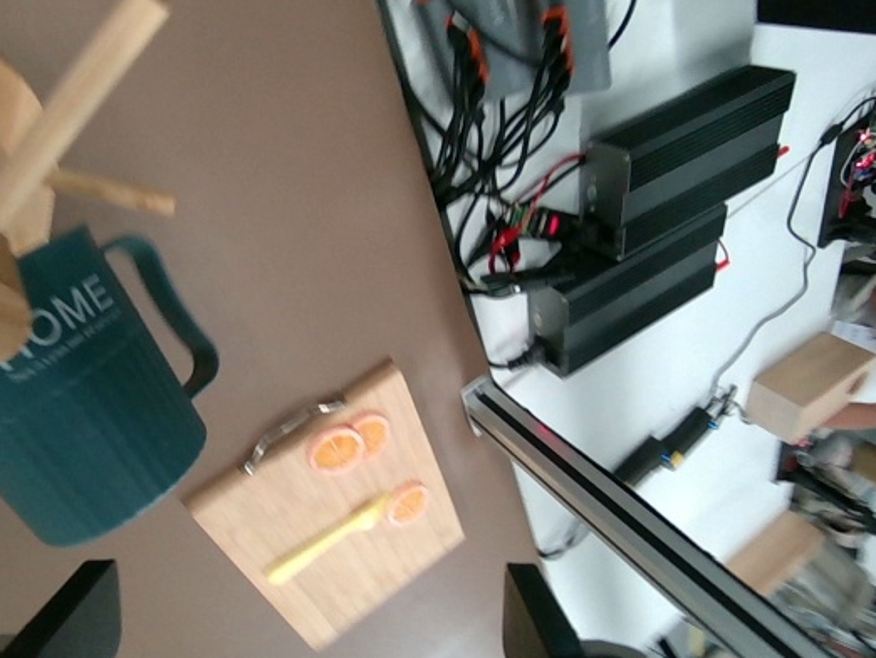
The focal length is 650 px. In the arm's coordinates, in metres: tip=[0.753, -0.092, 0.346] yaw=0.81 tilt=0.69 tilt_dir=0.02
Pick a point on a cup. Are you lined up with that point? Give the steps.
Cup: at (46, 407)
Spot straight below the gripper: (174, 386)
Gap right in the picture ≈ -0.044 m
Gap up in the picture ≈ 0.015 m (as if seen from straight overhead; perspective puts the point's pixel below the landing spot)
Picture right, in the arm's axes = (cos(yaw), sin(yaw)) = (cos(0.81), sin(0.81)) = (0.689, 0.724)
Picture up, in the arm's axes = (-sin(yaw), cos(yaw)) = (-0.724, 0.689)
Move = gap right · picture right + gap up · picture up = -0.044 · (0.689, 0.724) + 0.015 · (-0.724, 0.689) = (-0.041, -0.022) m
Target = tip + move = (0.753, -0.092) + (-0.041, -0.022) = (0.712, -0.114) m
Distance to move = √((-0.041)² + (-0.022)²) = 0.047 m
Lined up (within 0.02 m)? 0.047 ≥ 0.02, so no
